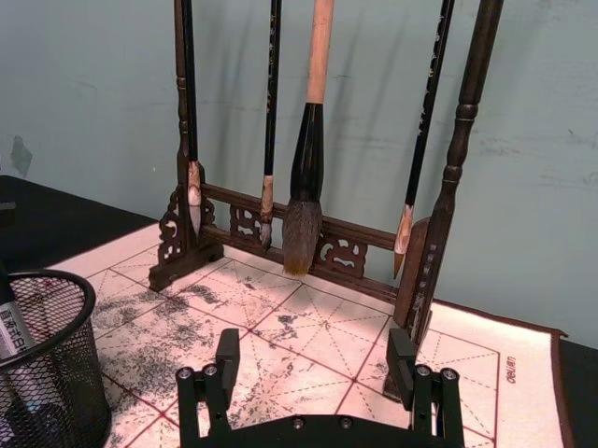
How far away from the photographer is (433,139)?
359 mm

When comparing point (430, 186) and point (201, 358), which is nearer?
point (201, 358)

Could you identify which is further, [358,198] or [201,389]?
[358,198]

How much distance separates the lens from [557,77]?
302 mm

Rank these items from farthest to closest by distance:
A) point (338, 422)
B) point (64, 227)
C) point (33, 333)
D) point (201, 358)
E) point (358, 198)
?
1. point (64, 227)
2. point (358, 198)
3. point (201, 358)
4. point (33, 333)
5. point (338, 422)

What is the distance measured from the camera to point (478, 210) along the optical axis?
0.36 metres

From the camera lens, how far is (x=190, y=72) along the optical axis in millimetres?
334

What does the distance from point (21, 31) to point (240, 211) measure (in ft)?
1.69

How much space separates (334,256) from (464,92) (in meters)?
0.16

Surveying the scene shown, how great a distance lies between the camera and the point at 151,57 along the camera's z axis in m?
0.48

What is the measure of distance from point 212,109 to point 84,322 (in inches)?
13.89

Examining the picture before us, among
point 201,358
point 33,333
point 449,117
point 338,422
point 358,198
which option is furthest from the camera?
point 358,198

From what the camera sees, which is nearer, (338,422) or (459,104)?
(338,422)

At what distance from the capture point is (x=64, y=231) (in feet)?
1.60

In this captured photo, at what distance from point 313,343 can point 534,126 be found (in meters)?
0.27

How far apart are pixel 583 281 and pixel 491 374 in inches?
5.15

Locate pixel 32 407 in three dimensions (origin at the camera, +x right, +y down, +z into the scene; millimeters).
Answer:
(-130, 89, 177)

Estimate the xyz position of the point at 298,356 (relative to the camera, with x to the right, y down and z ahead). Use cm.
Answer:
(-0.1, 11.0, 30.7)

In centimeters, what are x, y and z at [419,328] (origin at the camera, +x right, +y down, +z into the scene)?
(9.2, 8.0, 28.3)

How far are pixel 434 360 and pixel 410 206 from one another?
14.2 centimetres

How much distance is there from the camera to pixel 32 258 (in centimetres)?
42.5

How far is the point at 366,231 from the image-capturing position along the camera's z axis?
296 mm

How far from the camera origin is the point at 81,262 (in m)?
0.42
